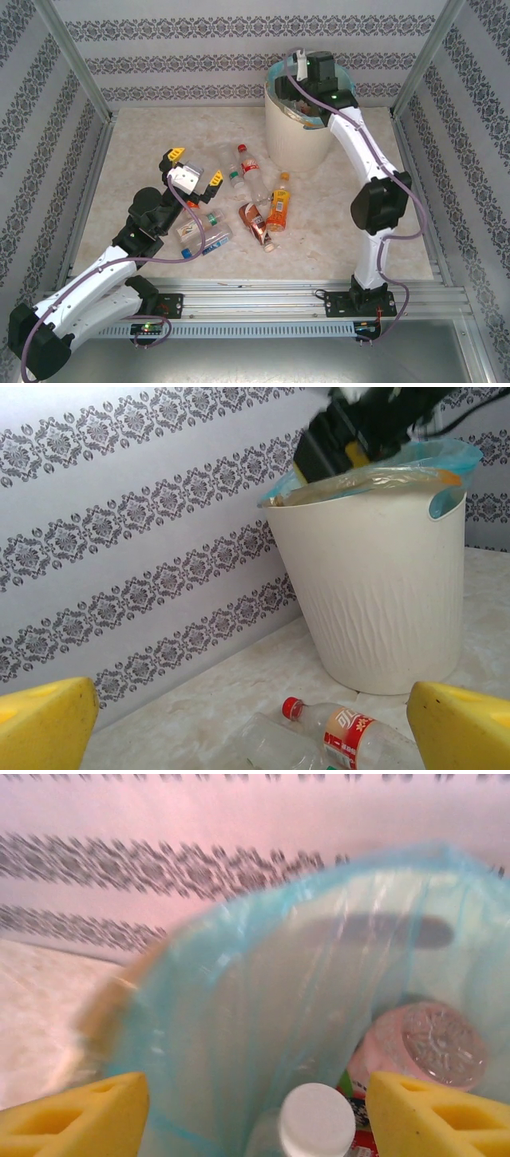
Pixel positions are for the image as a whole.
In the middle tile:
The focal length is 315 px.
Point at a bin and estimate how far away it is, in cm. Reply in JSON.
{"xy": [382, 594], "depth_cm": 36.4}
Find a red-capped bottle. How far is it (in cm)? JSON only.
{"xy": [351, 730], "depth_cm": 35.0}
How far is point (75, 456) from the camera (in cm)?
48.0
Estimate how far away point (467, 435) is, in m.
0.692
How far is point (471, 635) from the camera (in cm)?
49.4
